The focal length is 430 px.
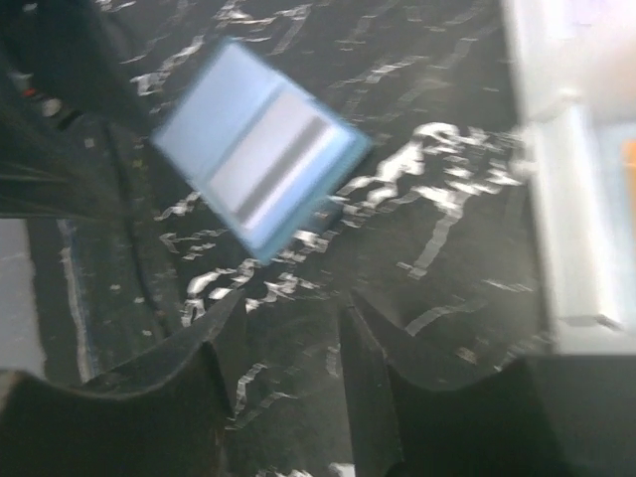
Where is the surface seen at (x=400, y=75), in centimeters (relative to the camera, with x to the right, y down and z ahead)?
(5.2, -10.2, 27.3)

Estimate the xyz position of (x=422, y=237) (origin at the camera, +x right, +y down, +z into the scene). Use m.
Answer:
(0.059, -0.001, 0.245)

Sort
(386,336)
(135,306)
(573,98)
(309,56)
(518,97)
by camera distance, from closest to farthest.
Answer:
(386,336) < (573,98) < (518,97) < (309,56) < (135,306)

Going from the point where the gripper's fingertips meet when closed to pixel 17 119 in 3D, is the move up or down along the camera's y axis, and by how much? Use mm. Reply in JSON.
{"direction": "up", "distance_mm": 67}

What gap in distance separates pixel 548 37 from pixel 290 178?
15.4 cm

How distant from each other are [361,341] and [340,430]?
0.167 m

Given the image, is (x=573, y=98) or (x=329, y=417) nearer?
(x=573, y=98)

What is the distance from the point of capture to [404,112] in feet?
0.873

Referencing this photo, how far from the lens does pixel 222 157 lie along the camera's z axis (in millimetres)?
307

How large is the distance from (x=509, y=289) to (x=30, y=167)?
0.770 ft

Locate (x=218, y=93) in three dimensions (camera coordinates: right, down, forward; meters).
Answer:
(-0.075, -0.108, 0.318)

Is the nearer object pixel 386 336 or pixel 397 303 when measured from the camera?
pixel 386 336

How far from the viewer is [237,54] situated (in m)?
0.319

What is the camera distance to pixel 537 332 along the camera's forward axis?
21.3 cm

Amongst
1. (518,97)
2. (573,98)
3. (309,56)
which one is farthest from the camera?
(309,56)

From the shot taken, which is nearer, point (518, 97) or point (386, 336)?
point (386, 336)

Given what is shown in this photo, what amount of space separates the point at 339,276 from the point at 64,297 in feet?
0.828

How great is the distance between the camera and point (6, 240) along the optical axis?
414 mm

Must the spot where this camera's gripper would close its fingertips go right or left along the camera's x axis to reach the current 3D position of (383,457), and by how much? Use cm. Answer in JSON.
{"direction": "right", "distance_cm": 2.1}

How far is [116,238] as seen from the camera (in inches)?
13.89

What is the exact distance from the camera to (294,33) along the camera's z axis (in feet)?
1.036

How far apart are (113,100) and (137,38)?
6.72 inches

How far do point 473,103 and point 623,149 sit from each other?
7.7cm

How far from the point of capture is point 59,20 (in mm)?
227

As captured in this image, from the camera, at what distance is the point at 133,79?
1.258ft

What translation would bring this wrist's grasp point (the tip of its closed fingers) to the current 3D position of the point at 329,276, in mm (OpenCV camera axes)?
(16, 3, 115)

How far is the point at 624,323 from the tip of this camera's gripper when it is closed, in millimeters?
122
